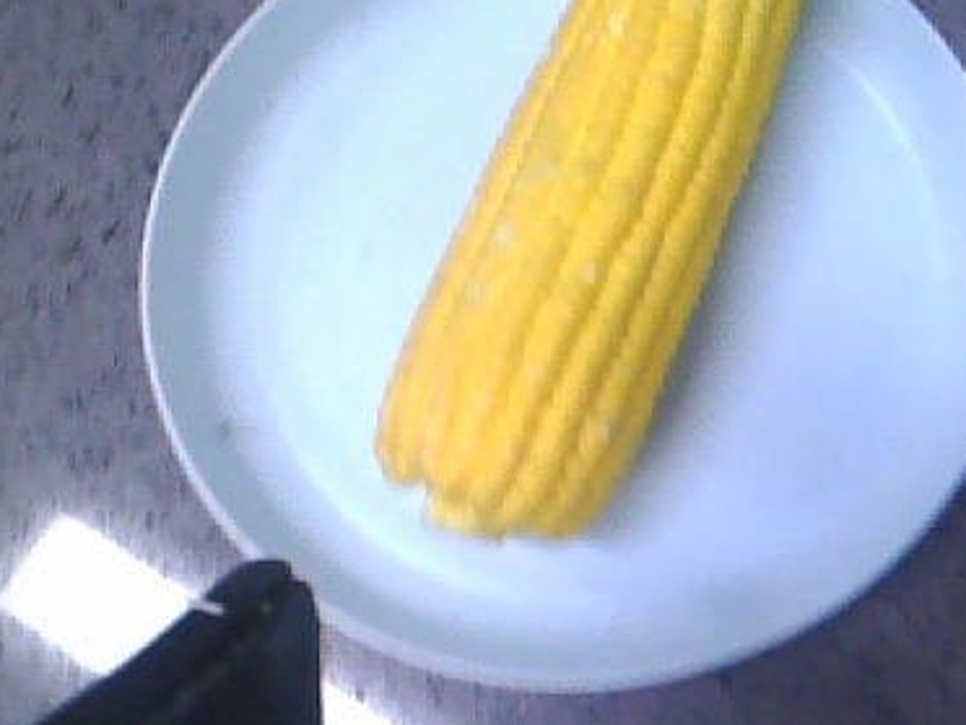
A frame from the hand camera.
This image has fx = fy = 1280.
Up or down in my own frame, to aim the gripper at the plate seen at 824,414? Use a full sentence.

In the tool frame, pointing straight at the plate seen at 824,414 requires the gripper to move down.

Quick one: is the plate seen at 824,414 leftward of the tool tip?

Nope

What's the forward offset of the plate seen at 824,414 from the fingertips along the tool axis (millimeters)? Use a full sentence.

The gripper's remaining advance to be level with the plate seen at 824,414 is 152 millimeters.

